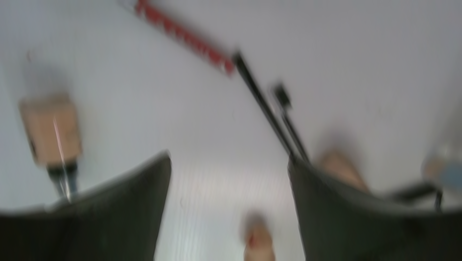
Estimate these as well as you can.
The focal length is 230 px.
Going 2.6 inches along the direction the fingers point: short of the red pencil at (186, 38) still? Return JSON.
{"estimate": true}
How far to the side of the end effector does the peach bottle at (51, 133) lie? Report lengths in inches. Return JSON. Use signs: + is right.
{"right_in": -5.7}
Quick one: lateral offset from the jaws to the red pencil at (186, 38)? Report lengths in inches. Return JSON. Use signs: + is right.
{"right_in": -1.5}
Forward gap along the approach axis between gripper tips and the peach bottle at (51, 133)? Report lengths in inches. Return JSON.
{"estimate_in": 1.4}
